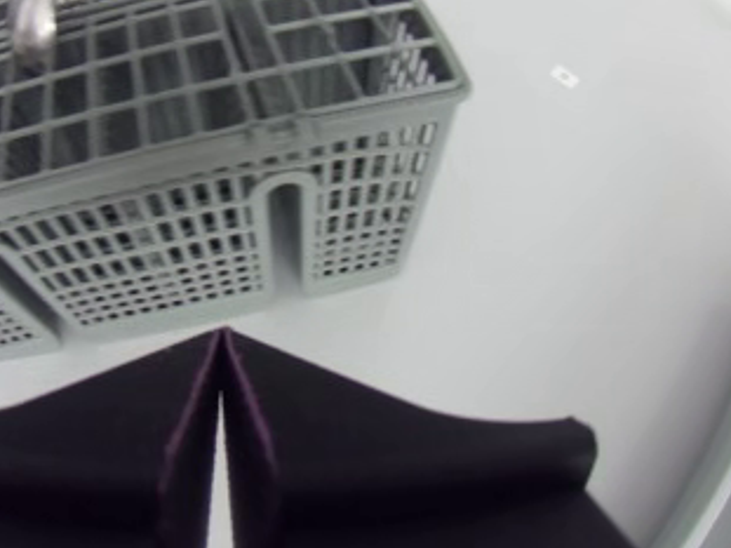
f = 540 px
1. Camera distance of the spot at pixel (x=450, y=212) in centimetres? Reply in plain English.
Approximately 27.3 cm.
2. Could you estimate how far the spot at pixel (x=633, y=513) is from the camera in centimetres? Reply in plain English.
The camera is 21.1 cm from the spot at pixel (x=633, y=513).
3. Looking at this photo, would you say the spot at pixel (x=41, y=69) is nearer to the camera than the spot at pixel (x=311, y=285)? Reply YES or NO.
YES
